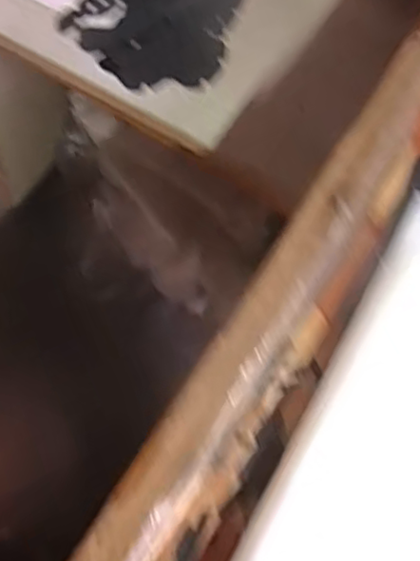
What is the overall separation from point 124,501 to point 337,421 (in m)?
0.140

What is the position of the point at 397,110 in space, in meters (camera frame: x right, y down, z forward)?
(0.152, -0.141, 0.541)

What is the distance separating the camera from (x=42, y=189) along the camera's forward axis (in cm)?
141.6

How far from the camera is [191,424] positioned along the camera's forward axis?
430 millimetres

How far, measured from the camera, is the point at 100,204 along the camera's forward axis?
126.5 centimetres

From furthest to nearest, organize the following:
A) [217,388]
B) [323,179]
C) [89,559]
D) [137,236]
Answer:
1. [137,236]
2. [323,179]
3. [217,388]
4. [89,559]

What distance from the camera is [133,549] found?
40.4 centimetres

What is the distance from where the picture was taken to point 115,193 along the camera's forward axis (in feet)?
4.123

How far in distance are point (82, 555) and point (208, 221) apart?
32.76 inches

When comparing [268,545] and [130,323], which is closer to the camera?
[268,545]

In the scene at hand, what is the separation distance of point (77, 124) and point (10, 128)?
14.1 cm

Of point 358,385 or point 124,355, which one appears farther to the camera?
point 124,355

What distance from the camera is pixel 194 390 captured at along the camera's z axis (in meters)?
0.436

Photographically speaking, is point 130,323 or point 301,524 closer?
point 301,524

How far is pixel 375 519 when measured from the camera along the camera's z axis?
41.1cm

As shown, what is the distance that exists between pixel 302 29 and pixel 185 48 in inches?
5.82

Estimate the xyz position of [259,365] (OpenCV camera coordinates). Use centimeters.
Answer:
(3.1, 5.4, 45.8)

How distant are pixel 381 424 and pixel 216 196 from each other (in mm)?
770

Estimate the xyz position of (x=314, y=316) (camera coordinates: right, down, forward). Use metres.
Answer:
(0.071, 0.022, 0.480)

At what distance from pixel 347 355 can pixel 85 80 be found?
1.645 ft

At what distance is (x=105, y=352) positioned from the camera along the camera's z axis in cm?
131.3

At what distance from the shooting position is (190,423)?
0.430 m

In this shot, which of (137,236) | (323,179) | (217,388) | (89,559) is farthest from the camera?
(137,236)
